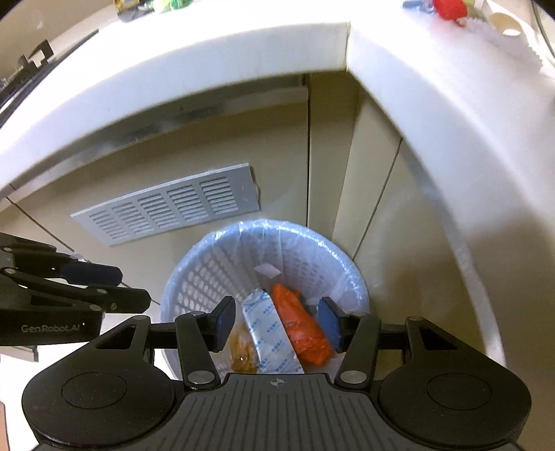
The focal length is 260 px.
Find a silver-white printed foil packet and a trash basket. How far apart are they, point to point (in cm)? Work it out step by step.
Silver-white printed foil packet: at (265, 333), depth ≈ 34.4 cm
Trash basket: at (215, 250), depth ≈ 33.2 cm
Offset in the image plane ≈ 13.3 cm
Depth offset = 34.4 − 33.2 = 1.2 cm
Total distance = √(offset in the image plane² + depth offset²) = √(13.3² + 1.2²) = 13.4 cm
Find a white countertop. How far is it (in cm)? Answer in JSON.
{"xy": [416, 86], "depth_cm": 8.1}
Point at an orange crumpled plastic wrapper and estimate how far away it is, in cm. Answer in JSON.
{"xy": [299, 333], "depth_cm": 34.3}
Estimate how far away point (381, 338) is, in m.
0.083
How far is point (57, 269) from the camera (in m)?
0.138
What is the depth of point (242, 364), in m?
0.327
